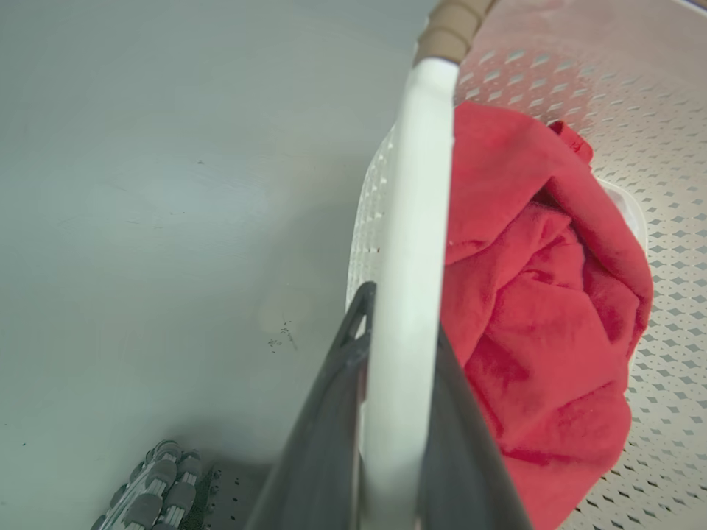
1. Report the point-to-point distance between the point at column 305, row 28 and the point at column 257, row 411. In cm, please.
35.5
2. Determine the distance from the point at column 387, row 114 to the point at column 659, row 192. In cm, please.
22.6
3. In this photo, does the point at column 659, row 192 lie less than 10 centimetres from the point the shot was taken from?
No
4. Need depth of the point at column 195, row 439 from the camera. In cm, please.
35.0
